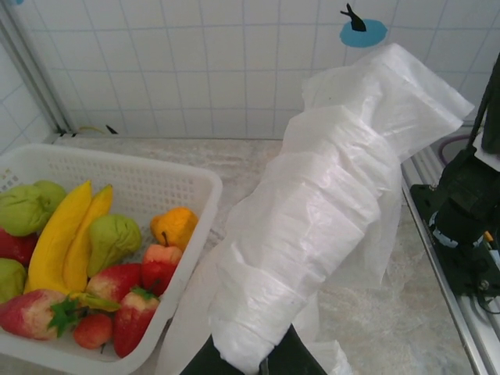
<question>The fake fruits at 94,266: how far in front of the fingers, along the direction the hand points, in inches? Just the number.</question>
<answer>9.4</answer>
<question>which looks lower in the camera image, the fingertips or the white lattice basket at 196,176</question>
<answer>the fingertips</answer>
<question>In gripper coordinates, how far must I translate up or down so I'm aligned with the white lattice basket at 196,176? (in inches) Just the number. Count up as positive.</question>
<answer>-4.1</answer>
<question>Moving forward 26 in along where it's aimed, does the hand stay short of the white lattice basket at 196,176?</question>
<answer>no</answer>
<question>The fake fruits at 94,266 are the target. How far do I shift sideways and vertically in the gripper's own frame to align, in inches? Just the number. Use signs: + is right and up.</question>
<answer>(-8.1, -8.0)</answer>
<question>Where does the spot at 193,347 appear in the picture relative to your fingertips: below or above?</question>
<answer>below</answer>
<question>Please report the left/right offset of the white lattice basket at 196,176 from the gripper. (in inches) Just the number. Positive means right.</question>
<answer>-2.9</answer>
